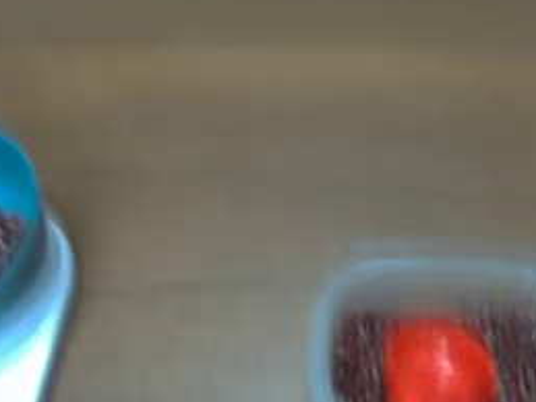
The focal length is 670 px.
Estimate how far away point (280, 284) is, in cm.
49.8
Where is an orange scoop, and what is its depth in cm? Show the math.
Position in the image: (441, 382)
Edge pixels: (385, 387), (495, 397)
Size in the image = √((495 − 385)² + (397 − 387)²) = 110 px
Physical size ≈ 6.7 cm
Depth = focal length × physical size ÷ size in the image = 670 × 6.7 ÷ 110 = 40.8 cm
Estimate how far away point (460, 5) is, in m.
0.595
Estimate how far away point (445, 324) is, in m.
0.429
